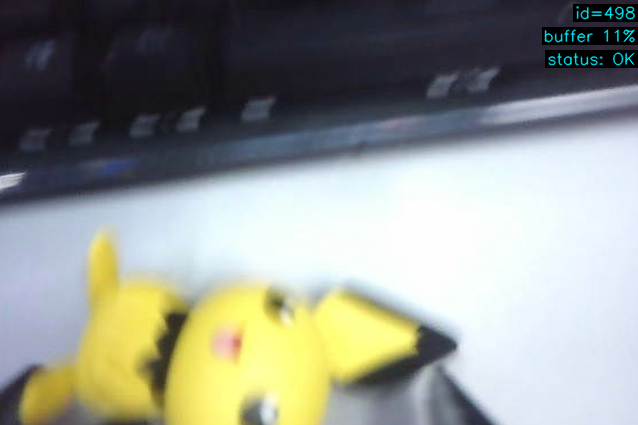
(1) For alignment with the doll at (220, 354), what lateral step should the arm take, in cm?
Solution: Left by 0.1 cm
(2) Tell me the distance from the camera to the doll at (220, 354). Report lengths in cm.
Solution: About 8.2 cm
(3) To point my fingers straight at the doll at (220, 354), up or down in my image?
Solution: Up
